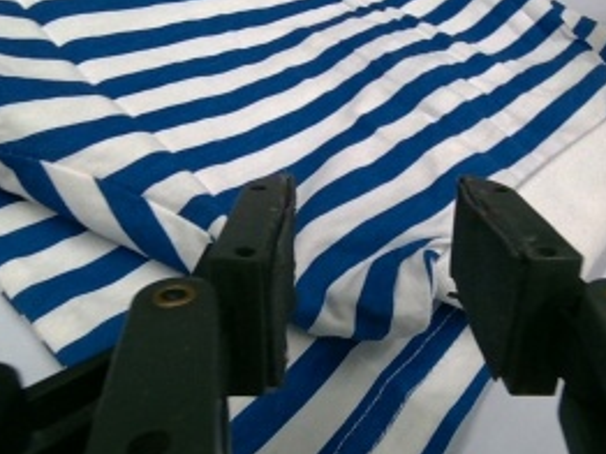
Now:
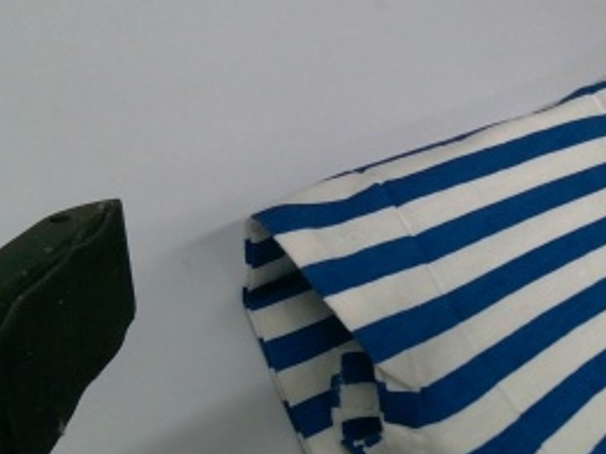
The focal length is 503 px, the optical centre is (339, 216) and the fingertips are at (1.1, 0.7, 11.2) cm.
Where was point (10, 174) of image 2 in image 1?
out of view
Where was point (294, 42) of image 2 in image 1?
out of view
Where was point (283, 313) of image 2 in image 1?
out of view
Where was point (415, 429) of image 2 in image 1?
out of view
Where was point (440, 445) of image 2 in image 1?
[18, 123]
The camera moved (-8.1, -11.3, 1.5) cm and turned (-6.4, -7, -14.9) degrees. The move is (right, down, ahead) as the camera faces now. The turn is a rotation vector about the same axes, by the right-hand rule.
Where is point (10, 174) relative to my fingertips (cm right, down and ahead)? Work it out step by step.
Same point in image 1: out of view, so can't triangulate
Depth by eye ~ 15.3 cm
Right of the camera = (x - centre x) * depth / focal length = (10 - 339) * 15.3 / 503 = -10.0 cm
Down from the camera = (y - centre y) * depth / focal length = (174 - 216) * 15.3 / 503 = -1.3 cm
From the fingertips = (right, down, depth) - fingertips = (-10.0, -1.3, 15.3) - (1.1, 0.7, 11.2) = (-11.1, -2.0, 4.1) cm
Between the fingers? no
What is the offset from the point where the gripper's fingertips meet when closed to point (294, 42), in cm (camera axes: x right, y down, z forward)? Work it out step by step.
Same point in image 1: out of view, so can't triangulate
Depth by eye ~ 20.5 cm
Right of the camera = (x - centre x) * depth / focal length = (294 - 339) * 20.5 / 503 = -1.8 cm
Down from the camera = (y - centre y) * depth / focal length = (42 - 216) * 20.5 / 503 = -7.1 cm
From the fingertips = (right, down, depth) - fingertips = (-1.8, -7.1, 20.5) - (1.1, 0.7, 11.2) = (-2.9, -7.8, 9.3) cm
Between the fingers? no
